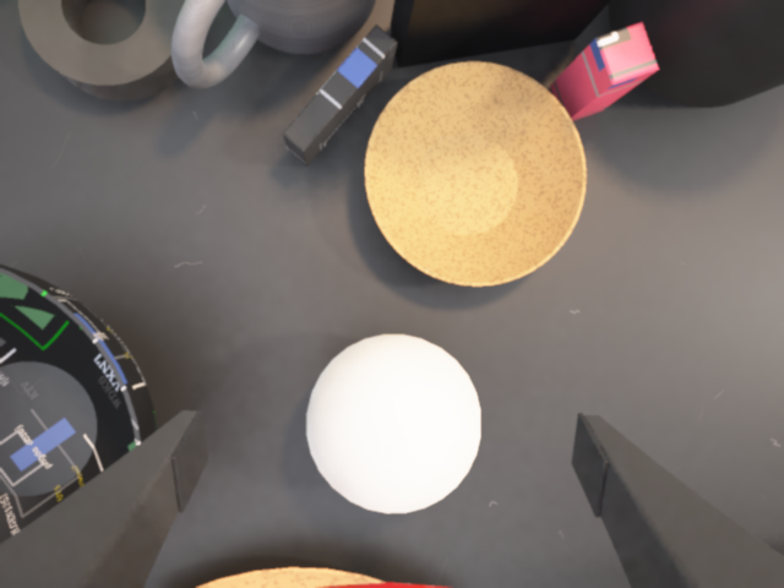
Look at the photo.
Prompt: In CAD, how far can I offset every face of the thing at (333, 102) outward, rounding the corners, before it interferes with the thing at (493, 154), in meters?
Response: 0.012 meters

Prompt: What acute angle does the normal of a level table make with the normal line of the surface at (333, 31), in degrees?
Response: 87°

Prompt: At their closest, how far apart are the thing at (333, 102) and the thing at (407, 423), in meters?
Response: 0.076 meters

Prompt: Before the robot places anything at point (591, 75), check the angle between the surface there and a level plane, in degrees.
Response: 90°

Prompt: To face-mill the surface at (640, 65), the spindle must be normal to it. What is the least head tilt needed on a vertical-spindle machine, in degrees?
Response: 1°

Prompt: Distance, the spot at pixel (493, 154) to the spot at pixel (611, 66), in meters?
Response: 0.061 meters

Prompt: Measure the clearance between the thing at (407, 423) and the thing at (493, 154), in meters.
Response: 0.026 meters

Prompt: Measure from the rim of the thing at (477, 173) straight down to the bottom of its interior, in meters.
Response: 0.020 meters

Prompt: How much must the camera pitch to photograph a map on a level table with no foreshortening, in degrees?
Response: 5°

